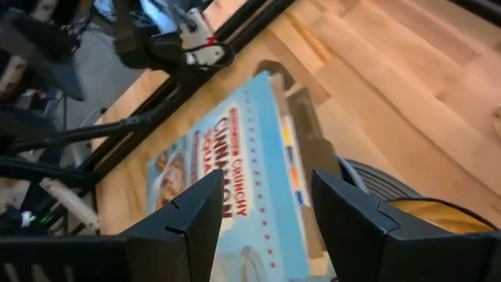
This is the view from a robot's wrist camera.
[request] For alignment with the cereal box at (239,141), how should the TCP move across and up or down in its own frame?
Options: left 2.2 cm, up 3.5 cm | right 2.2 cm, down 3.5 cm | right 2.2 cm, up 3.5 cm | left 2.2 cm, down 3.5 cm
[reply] left 2.2 cm, down 3.5 cm
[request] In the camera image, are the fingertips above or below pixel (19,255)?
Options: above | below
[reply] above
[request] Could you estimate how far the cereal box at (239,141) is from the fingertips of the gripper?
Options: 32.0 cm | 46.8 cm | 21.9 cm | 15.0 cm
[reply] 15.0 cm
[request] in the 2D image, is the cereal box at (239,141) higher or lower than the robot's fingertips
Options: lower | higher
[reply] higher
